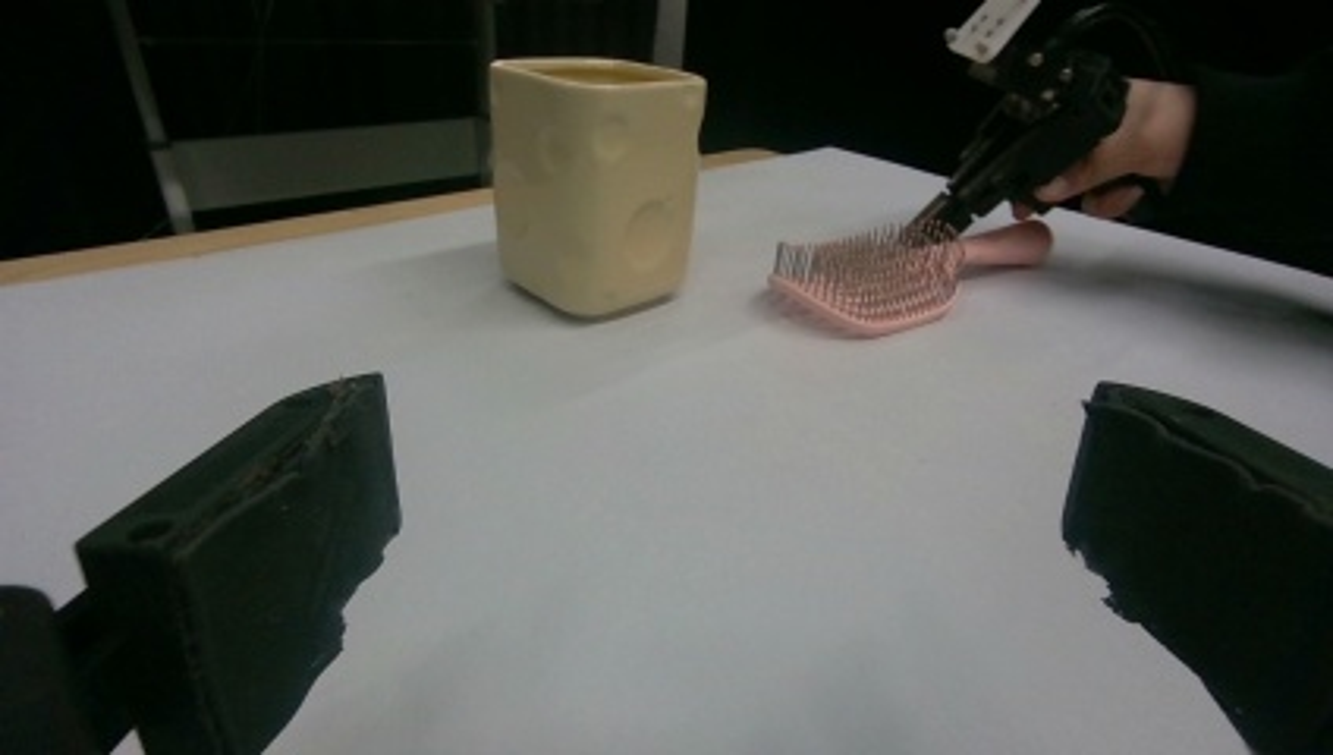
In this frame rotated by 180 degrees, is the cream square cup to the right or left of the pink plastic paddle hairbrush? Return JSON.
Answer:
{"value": "right"}
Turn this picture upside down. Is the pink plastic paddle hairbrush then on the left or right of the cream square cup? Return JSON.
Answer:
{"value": "left"}
